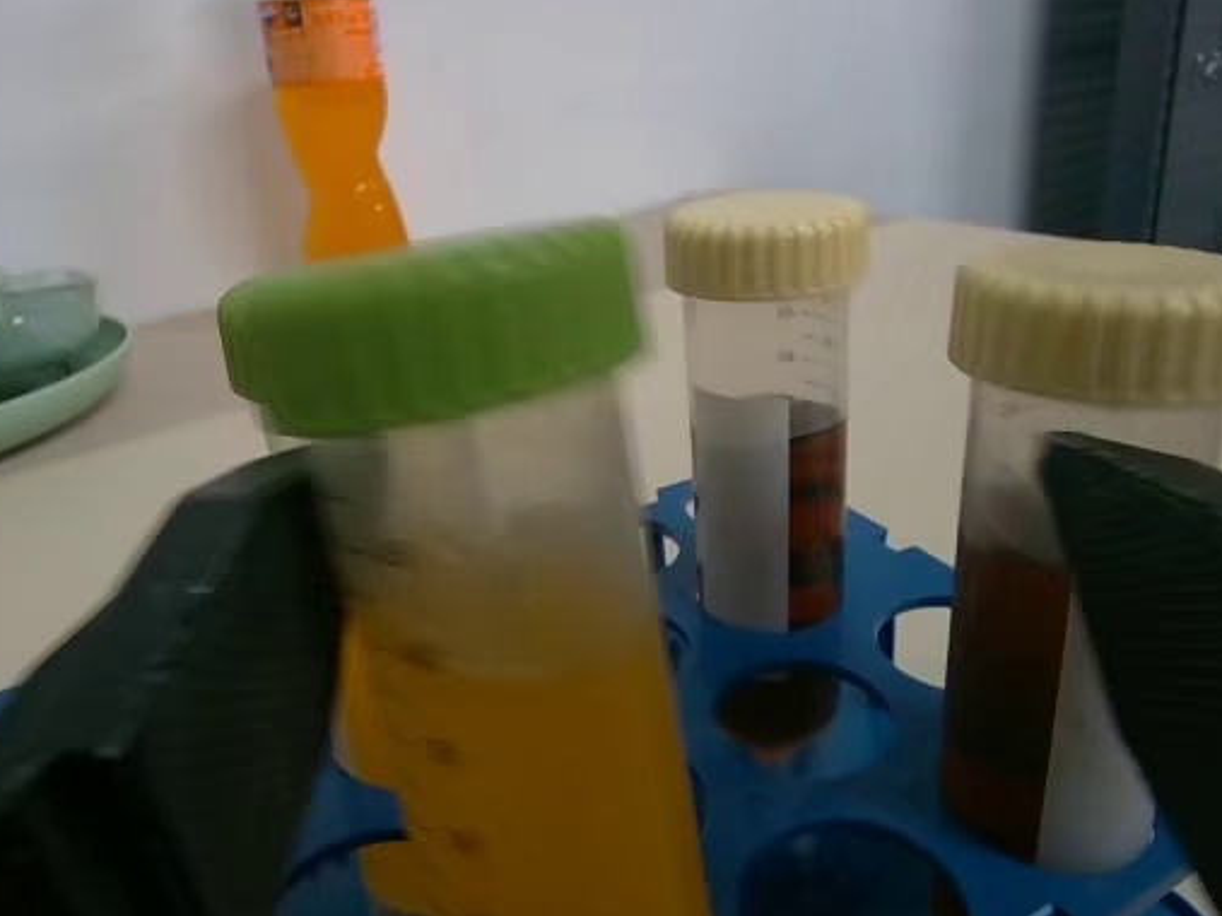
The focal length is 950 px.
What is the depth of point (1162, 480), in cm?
7.8
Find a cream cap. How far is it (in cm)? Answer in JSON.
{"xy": [1093, 321], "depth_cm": 9.8}
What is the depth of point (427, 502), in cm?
7.7
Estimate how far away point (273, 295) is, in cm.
7.5
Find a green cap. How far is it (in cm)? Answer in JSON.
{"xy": [444, 331], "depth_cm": 7.2}
